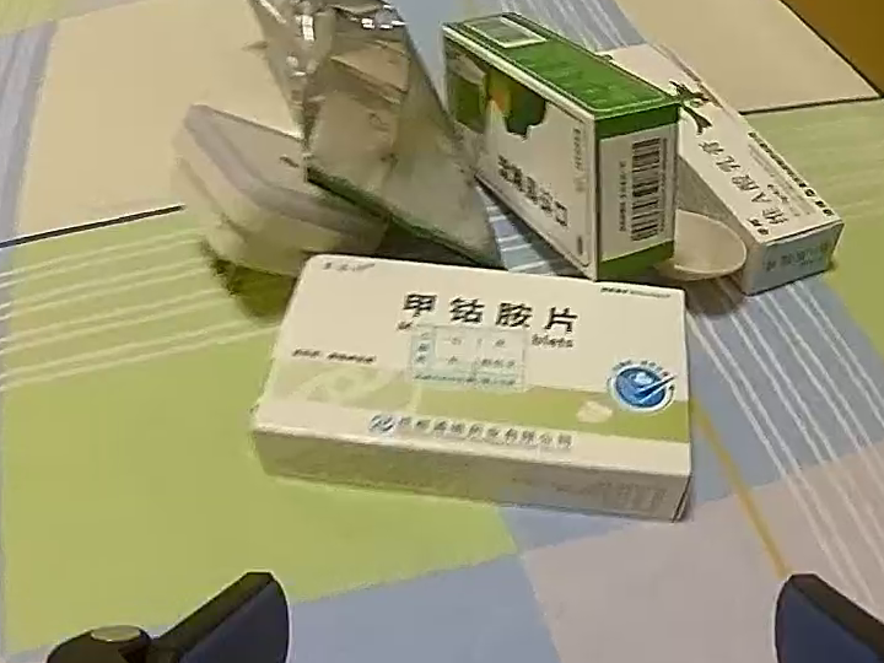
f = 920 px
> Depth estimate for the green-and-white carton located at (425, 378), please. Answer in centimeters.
Approx. 24.7 centimeters.
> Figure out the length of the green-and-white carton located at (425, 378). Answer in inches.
Approx. 4.5 inches.
